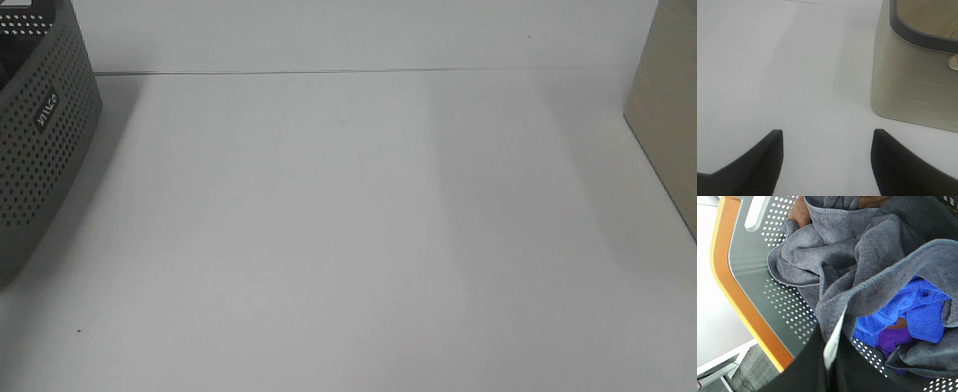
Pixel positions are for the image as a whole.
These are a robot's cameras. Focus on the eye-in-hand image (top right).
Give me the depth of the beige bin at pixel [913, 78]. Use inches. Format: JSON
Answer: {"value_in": 11.7}
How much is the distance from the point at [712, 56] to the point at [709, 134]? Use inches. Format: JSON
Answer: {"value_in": 8.1}
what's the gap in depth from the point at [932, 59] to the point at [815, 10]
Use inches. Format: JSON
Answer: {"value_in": 14.4}
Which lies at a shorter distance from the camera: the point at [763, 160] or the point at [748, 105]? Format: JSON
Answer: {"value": "point at [763, 160]"}
